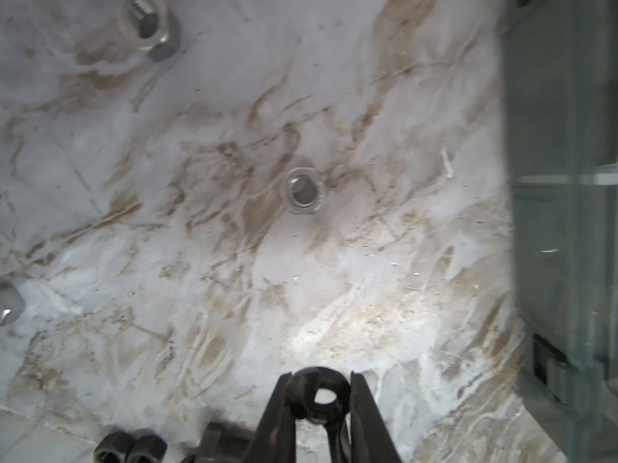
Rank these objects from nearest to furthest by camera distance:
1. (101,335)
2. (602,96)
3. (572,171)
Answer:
1. (572,171)
2. (602,96)
3. (101,335)

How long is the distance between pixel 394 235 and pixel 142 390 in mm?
195

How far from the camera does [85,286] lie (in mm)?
170

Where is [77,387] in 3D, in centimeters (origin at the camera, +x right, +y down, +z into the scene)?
(-15.6, 9.9, 18.3)

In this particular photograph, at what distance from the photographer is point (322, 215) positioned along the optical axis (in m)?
0.156

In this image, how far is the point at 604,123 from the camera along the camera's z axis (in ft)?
0.456

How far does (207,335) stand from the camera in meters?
0.173

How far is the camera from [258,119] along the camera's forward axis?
14.9cm

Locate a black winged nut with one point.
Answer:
(323, 397)

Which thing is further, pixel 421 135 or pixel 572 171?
pixel 421 135

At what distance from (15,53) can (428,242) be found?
24.1cm

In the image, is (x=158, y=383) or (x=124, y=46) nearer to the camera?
(x=124, y=46)

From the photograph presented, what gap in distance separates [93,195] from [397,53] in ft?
0.607

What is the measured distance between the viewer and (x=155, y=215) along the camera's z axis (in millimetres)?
160

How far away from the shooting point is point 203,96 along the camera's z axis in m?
0.148

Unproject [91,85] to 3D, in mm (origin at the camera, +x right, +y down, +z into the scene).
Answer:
(-114, -72, 150)

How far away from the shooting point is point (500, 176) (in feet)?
0.485

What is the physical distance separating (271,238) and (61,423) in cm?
19.7
